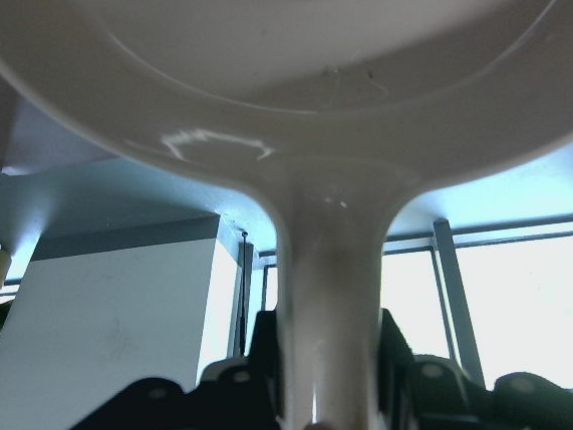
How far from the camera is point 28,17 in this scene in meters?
0.145

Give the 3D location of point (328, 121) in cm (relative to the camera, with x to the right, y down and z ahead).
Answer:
(1.6, -3.6, 18.0)

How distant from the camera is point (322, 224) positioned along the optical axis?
140mm

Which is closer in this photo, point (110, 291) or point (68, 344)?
point (68, 344)

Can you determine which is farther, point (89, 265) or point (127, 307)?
point (89, 265)

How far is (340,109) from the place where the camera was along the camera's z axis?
18.1 centimetres

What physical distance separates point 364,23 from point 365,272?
0.305 feet

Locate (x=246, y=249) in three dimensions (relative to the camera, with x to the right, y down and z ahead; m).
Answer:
(-0.161, 0.137, 1.885)

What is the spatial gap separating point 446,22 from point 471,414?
0.446 ft

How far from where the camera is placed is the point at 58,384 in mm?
1452

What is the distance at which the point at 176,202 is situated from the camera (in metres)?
1.734

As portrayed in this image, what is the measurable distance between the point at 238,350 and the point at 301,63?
1615 millimetres

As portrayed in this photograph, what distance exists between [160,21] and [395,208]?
0.108 m

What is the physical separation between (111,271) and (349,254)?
172.2cm

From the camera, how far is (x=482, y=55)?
6.77 inches

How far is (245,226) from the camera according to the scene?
6.023 ft

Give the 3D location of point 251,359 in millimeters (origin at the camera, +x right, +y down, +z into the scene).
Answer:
(-9, 37, 120)

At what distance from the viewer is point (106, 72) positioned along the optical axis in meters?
0.162

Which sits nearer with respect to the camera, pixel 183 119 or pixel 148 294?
pixel 183 119

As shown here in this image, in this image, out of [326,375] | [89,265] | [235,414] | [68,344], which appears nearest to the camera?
[235,414]

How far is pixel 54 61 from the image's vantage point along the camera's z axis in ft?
0.480

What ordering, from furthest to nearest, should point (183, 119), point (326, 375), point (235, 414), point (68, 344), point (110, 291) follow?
point (110, 291) → point (68, 344) → point (183, 119) → point (326, 375) → point (235, 414)

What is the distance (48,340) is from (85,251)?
37.5 cm
